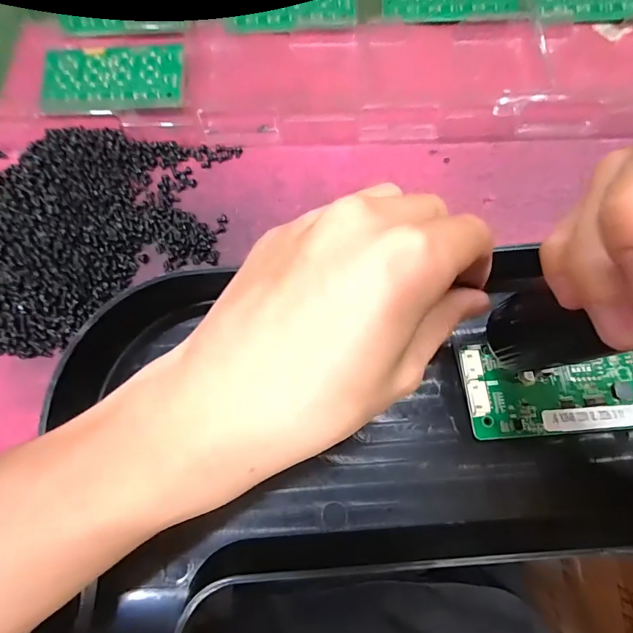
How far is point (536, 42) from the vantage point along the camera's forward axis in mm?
289

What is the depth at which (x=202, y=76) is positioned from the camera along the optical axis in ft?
0.939

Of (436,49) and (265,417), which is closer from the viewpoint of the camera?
(265,417)

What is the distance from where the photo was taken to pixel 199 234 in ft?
0.832

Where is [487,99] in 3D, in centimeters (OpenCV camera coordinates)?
(10.9, -13.8, 27.5)

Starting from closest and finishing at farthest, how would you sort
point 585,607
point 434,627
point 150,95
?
point 150,95 < point 434,627 < point 585,607

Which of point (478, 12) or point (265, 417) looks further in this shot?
point (478, 12)

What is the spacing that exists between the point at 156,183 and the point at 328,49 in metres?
0.151

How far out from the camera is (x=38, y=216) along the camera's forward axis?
0.801 ft

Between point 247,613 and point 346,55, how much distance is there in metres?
0.467

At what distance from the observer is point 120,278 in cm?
24.7

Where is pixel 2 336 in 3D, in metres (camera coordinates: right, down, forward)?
(-0.171, 0.011, 0.236)

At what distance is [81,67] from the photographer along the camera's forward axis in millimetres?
288

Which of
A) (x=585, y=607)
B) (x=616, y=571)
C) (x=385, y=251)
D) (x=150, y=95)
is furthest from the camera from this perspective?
(x=585, y=607)

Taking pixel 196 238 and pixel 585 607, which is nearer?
pixel 196 238

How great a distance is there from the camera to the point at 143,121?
10.91 inches

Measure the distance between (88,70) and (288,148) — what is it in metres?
0.146

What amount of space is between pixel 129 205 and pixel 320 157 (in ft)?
0.398

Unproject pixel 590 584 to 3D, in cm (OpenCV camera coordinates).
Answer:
(39.3, 38.4, 61.9)

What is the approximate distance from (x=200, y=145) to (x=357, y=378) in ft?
0.706

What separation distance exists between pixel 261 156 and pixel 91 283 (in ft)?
0.417

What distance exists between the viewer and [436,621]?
1.117 feet

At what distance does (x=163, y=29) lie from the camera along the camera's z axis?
29.7 cm
